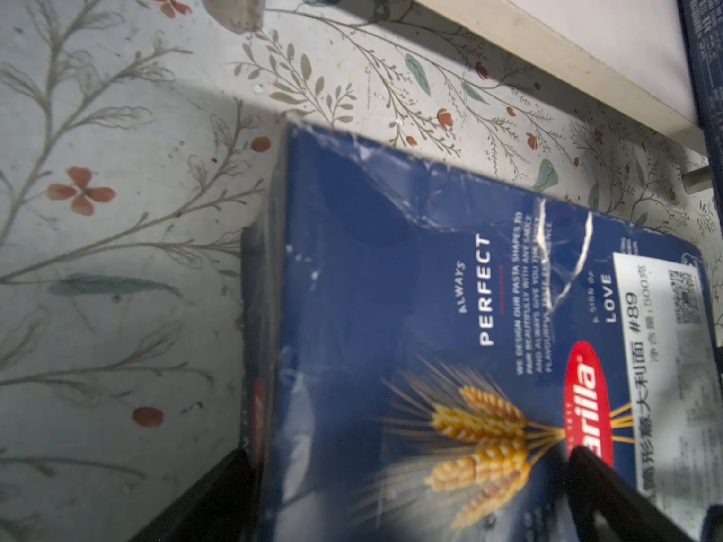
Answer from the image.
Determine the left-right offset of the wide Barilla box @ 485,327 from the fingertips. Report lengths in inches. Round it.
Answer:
Close to 1in to the right.
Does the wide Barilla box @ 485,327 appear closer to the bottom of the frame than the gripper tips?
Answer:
No.
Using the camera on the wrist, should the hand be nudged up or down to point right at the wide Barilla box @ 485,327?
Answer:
It has to go up to point at the wide Barilla box @ 485,327.
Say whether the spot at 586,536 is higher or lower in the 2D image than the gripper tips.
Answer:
The spot at 586,536 is lower in the 2D image.
